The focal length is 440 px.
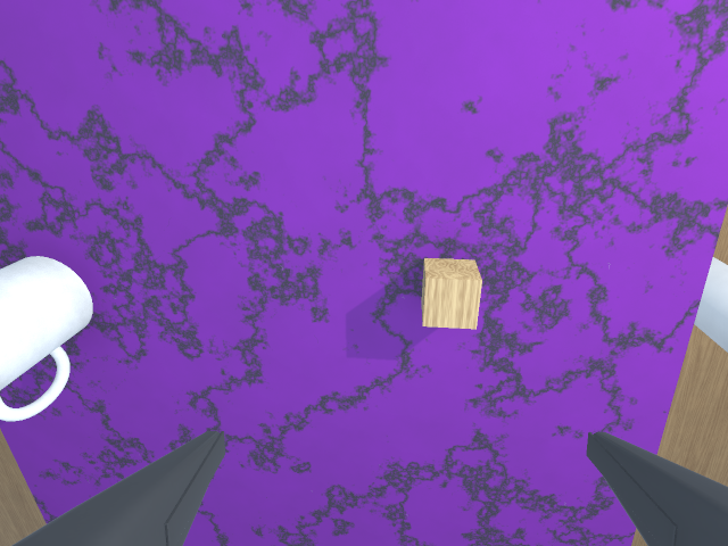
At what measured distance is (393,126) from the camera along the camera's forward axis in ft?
1.03

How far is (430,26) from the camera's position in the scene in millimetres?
287

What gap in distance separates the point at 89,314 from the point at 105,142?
160mm

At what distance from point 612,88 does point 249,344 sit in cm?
34.8

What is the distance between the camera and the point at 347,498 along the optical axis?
469 mm

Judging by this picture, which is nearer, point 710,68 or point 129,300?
point 710,68

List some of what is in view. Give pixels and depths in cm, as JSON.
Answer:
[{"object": "mug", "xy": [39, 323], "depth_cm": 34.3}, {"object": "cube", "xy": [451, 294], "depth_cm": 31.8}]

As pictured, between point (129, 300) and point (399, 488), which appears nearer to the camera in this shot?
point (129, 300)

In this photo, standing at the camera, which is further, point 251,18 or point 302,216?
point 302,216

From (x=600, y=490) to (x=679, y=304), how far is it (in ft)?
0.68

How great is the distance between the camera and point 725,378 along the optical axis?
3.429 feet

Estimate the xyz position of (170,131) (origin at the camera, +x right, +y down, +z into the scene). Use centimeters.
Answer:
(-14.7, -10.7, 33.1)

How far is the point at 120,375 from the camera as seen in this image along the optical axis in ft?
1.42

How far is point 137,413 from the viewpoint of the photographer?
45.0 centimetres

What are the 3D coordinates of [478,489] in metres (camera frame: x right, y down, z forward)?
(0.116, 0.221, 0.445)

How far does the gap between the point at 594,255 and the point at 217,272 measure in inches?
12.04

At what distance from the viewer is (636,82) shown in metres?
0.29

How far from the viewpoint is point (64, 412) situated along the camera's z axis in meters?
0.46
